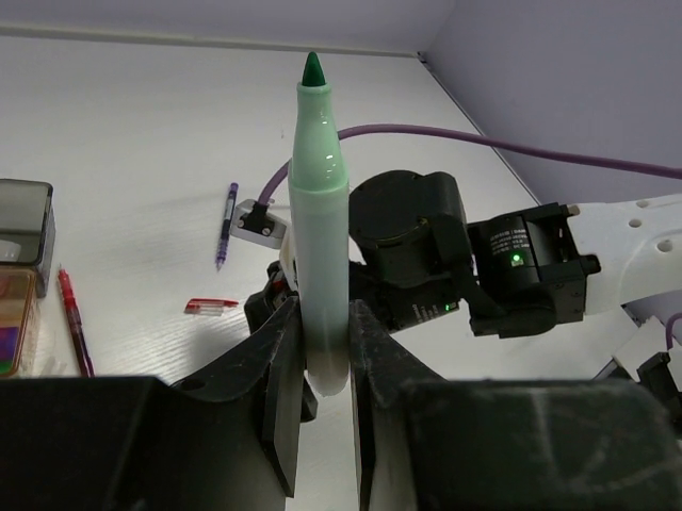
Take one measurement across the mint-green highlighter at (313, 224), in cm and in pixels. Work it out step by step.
True span ≈ 1.4 cm
Endpoints: (292, 224), (347, 224)
Span in the image = 347 − 292 = 55 px
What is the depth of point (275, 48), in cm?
71.2
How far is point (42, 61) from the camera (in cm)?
47.7
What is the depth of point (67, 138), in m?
0.439
